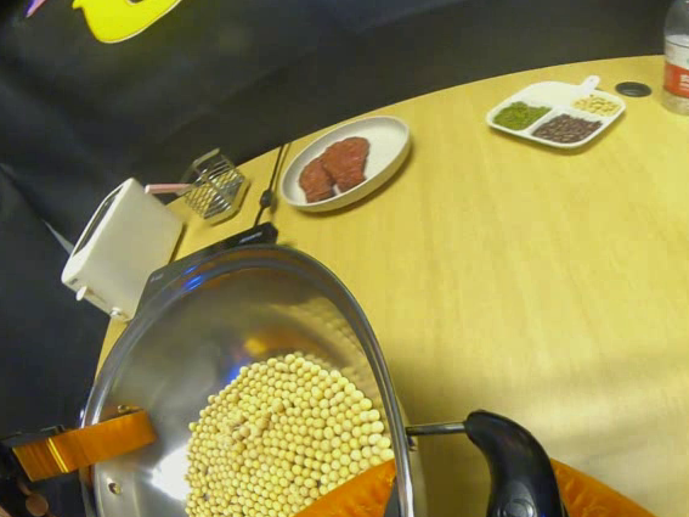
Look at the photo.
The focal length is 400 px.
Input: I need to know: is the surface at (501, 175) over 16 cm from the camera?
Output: yes
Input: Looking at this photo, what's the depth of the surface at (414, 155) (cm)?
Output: The depth is 51.5 cm.
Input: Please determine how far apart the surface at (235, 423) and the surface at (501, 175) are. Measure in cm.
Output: Looks like 38.0 cm.
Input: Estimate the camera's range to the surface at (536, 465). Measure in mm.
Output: Estimated at 78 mm.
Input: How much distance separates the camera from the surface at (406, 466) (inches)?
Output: Roughly 3.7 in.
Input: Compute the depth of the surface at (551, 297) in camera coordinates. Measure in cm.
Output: Approximately 28.1 cm.
